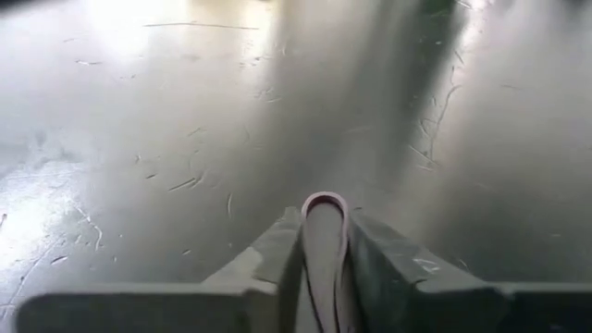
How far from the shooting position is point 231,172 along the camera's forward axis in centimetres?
9.4

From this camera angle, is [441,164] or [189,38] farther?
[189,38]

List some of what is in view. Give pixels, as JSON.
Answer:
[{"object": "pale rubber band", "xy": [322, 217]}]

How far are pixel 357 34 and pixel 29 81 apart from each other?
14.4 cm

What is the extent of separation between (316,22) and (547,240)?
0.131 meters

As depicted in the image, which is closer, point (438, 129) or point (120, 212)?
point (120, 212)

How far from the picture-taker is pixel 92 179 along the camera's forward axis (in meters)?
0.091

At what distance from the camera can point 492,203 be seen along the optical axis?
0.088 metres

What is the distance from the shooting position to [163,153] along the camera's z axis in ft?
0.318

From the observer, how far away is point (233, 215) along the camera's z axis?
8.4 centimetres

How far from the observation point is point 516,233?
3.19 inches

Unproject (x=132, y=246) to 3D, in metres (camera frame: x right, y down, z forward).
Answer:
(-0.044, 0.020, 0.078)

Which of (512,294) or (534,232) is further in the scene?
(534,232)

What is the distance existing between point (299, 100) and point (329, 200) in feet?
0.144

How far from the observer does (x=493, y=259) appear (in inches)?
3.00

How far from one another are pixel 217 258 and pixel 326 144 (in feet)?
0.164

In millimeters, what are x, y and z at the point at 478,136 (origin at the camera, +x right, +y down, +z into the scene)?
(64, -12, 105)

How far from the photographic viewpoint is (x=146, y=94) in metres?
0.116
